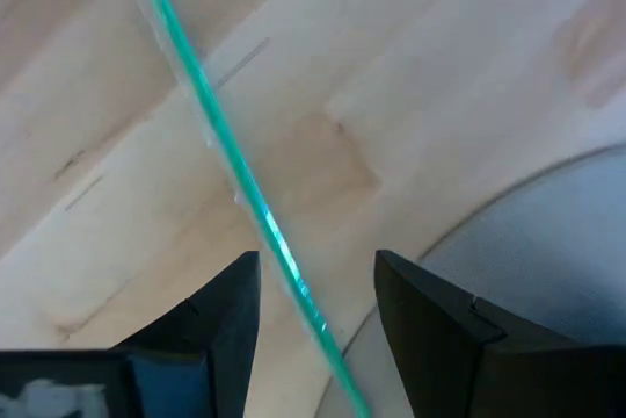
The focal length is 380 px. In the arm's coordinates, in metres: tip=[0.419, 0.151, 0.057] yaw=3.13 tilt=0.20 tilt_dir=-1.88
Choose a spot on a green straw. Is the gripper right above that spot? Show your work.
Green straw: pixel (277, 251)
Going straight down, the gripper lands at: (306, 224)
Offset right in the image ≈ -0.013 m
Offset up in the image ≈ -0.012 m
Image right, in the arm's axes = (cos(yaw), sin(yaw)) = (cos(3.13), sin(3.13)) = (-1.000, 0.012)
Image up, in the arm's axes = (-sin(yaw), cos(yaw)) = (-0.012, -1.000)
Move = offset right × image right + offset up × image up = -0.013 × (-1.000, 0.012) + (-0.012) × (-0.012, -1.000) = (0.013, 0.012) m
New position = tip + move = (0.419, 0.151) + (0.013, 0.012) = (0.432, 0.163) m
Length of the move = √(0.013² + 0.012²) = 0.018 m
Lined up (within 0.02 m)? 0.018 < 0.02, so yes
